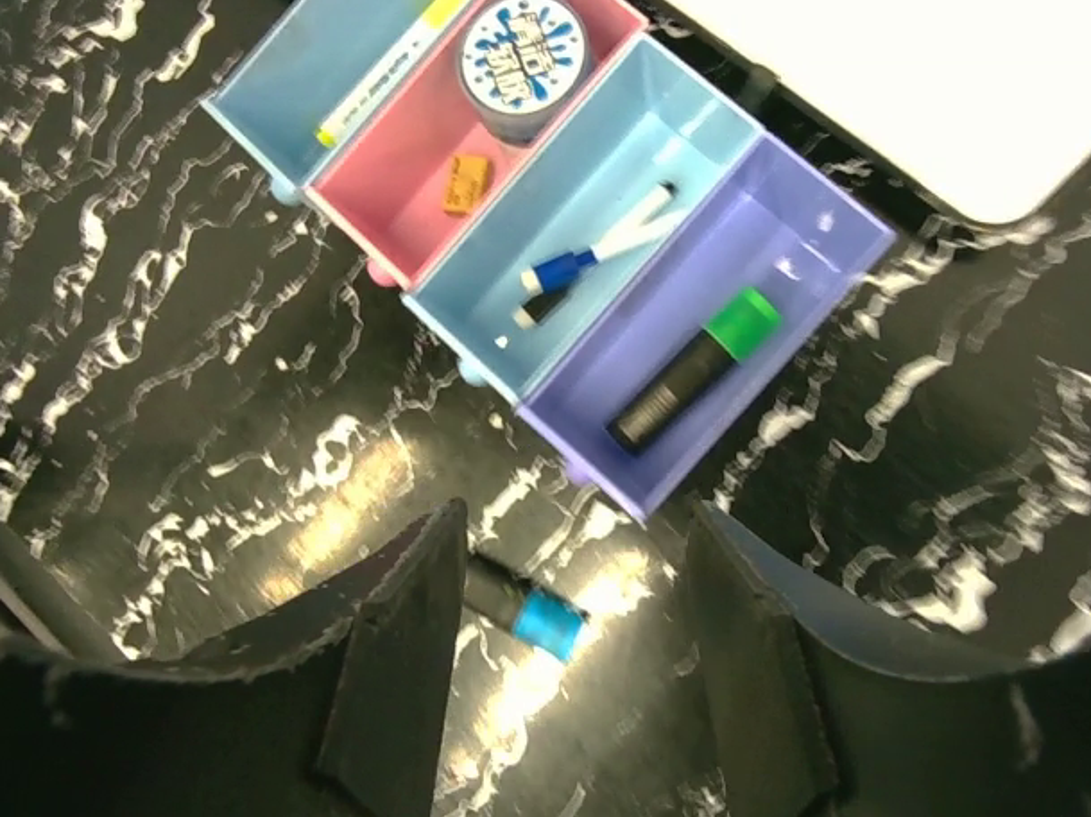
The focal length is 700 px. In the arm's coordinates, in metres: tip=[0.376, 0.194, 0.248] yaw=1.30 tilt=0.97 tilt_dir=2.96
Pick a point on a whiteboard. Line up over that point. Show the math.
Whiteboard: at (986, 88)
Going straight down, the gripper lands at: (624, 503)
Offset right in the picture ≈ 0.166 m
Offset up in the picture ≈ 0.185 m
Picture right, in the arm's axes = (cos(yaw), sin(yaw)) = (cos(1.30), sin(1.30)) = (0.267, 0.964)
Picture up, in the arm's axes = (-sin(yaw), cos(yaw)) = (-0.964, 0.267)
Move = offset right × picture right + offset up × picture up = 0.166 × (0.267, 0.964) + 0.185 × (-0.964, 0.267) = (-0.134, 0.209) m
Target = tip + move = (0.376, 0.194) + (-0.134, 0.209) = (0.242, 0.403) m
Distance to move = √((-0.134)² + 0.209²) = 0.248 m
Lined up before the move (within 0.02 m)? 0.248 ≥ 0.02, so no
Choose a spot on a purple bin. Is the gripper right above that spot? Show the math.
Purple bin: at (778, 232)
Going straight down, the gripper lands at: (624, 503)
Offset right in the picture ≈ 0.080 m
Offset up in the picture ≈ 0.143 m
Picture right, in the arm's axes = (cos(yaw), sin(yaw)) = (cos(1.30), sin(1.30)) = (0.267, 0.964)
Picture up, in the arm's axes = (-sin(yaw), cos(yaw)) = (-0.964, 0.267)
Move = offset right × picture right + offset up × picture up = 0.080 × (0.267, 0.964) + 0.143 × (-0.964, 0.267) = (-0.116, 0.115) m
Target = tip + move = (0.376, 0.194) + (-0.116, 0.115) = (0.260, 0.309) m
Distance to move = √((-0.116)² + 0.115²) = 0.163 m
Lined up (within 0.02 m)? 0.163 ≥ 0.02, so no
